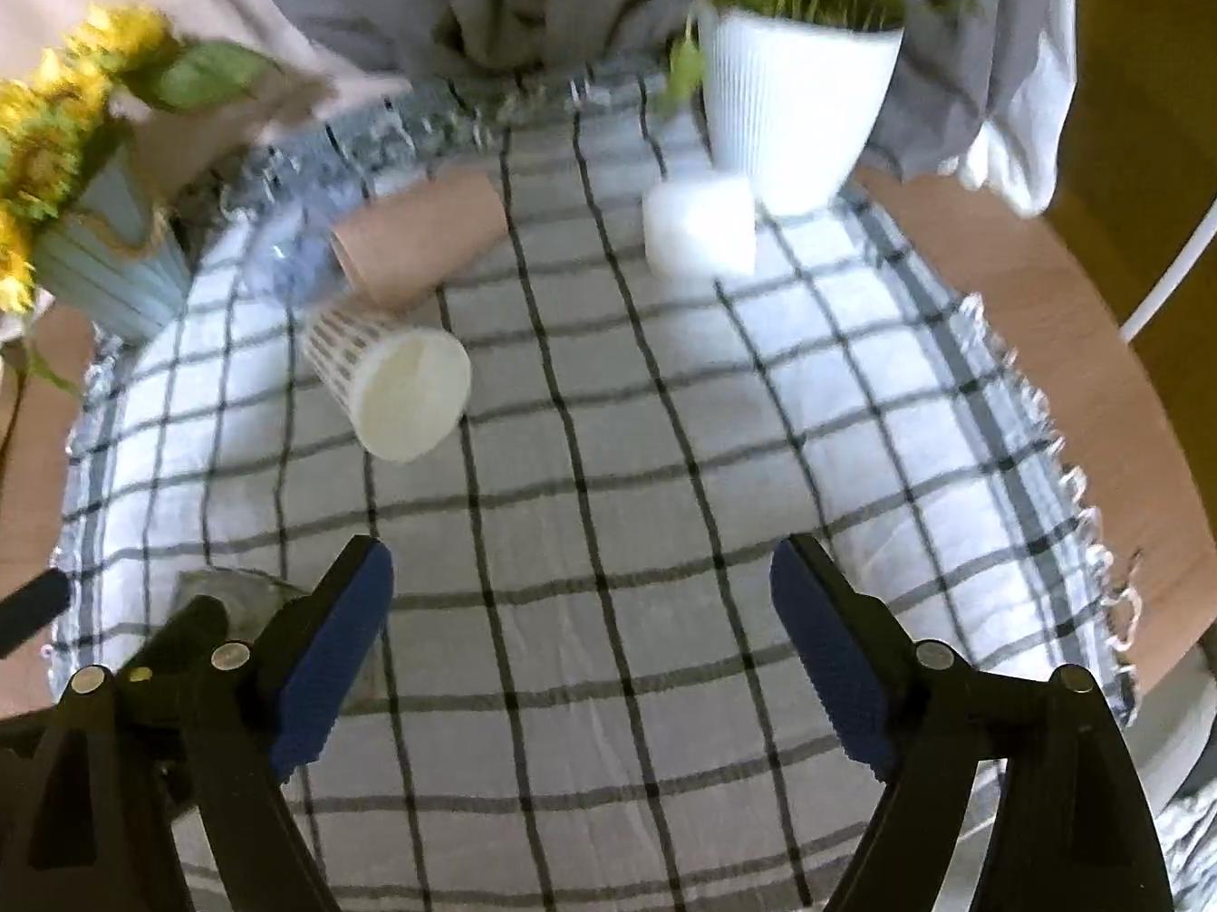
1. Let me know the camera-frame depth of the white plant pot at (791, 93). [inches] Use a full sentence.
The white plant pot at (791, 93) lies at roughly 11.5 in from the camera.
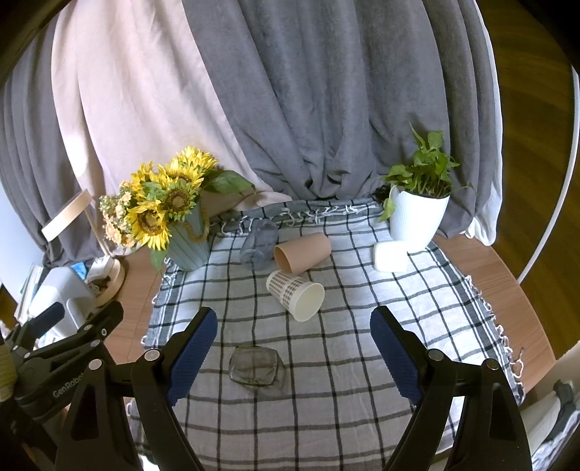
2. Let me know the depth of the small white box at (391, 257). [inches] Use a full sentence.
The small white box at (391, 257) lies at roughly 16.4 in from the camera.
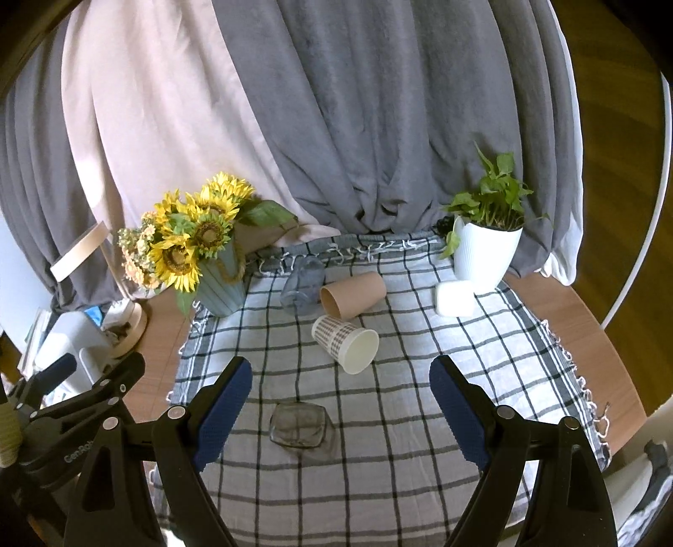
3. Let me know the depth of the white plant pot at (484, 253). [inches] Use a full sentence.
The white plant pot at (484, 253) lies at roughly 16.5 in from the camera.
